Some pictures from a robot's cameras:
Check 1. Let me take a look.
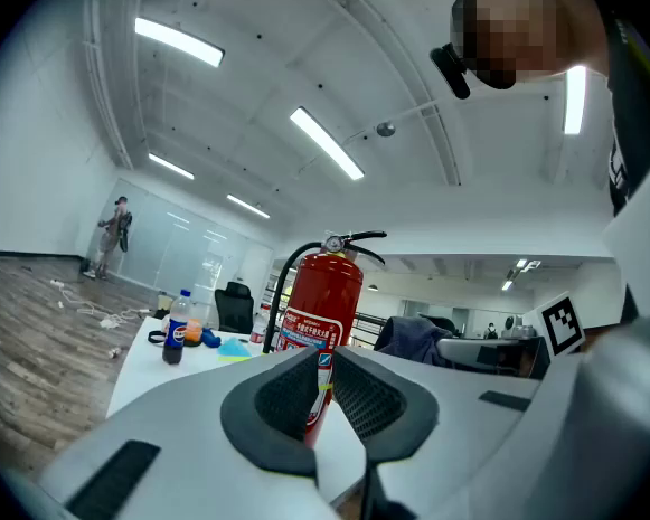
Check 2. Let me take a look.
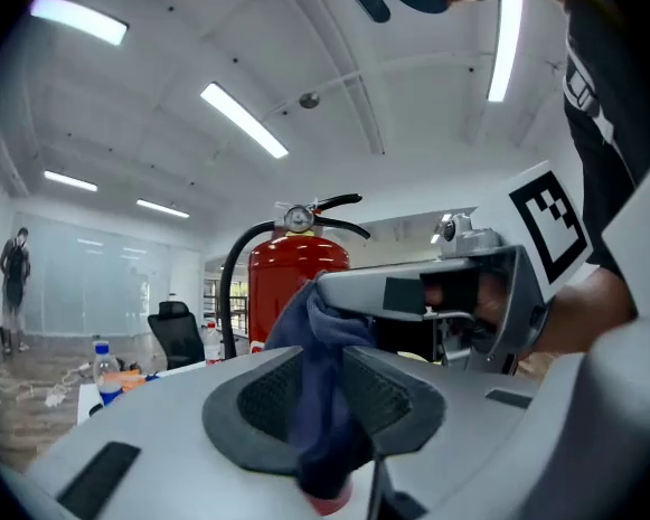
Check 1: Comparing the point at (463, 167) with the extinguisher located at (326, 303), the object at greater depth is the point at (463, 167).
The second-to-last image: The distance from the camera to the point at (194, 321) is 0.58 meters.
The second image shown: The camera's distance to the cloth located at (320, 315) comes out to 0.11 meters.
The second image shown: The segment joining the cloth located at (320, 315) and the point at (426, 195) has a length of 2.95 meters.
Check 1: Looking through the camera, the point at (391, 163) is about 2.69 meters away.
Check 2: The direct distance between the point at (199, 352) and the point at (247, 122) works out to 2.38 meters.
